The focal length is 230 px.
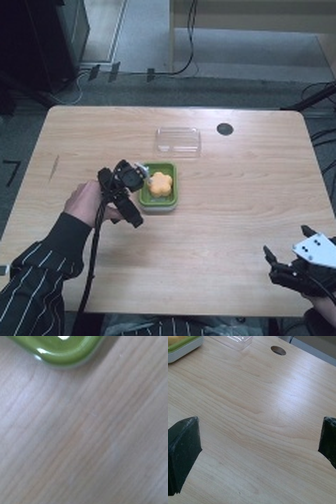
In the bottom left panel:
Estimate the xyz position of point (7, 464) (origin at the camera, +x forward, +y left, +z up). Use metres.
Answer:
(0.170, 0.058, -0.034)

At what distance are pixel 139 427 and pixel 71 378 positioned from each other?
0.058 m

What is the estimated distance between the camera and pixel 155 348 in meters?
0.160

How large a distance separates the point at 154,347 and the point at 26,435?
10.7cm

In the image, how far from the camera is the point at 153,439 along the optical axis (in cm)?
16.7

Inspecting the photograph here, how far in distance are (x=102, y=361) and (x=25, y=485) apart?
0.106 m

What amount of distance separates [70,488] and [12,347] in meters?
0.110

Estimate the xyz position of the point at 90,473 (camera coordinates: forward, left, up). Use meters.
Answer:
(0.170, -0.004, -0.039)

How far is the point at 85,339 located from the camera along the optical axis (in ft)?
0.420

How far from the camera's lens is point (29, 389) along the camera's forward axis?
0.163 m

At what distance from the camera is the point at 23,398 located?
0.536 feet

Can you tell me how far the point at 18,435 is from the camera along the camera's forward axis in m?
0.167

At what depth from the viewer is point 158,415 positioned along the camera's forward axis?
165 mm

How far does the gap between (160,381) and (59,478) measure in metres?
0.098

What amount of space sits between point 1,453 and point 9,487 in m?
0.027

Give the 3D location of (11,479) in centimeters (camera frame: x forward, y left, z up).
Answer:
(17.1, 5.6, -4.6)

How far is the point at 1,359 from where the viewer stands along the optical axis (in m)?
0.160

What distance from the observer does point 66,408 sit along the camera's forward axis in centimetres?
16.4
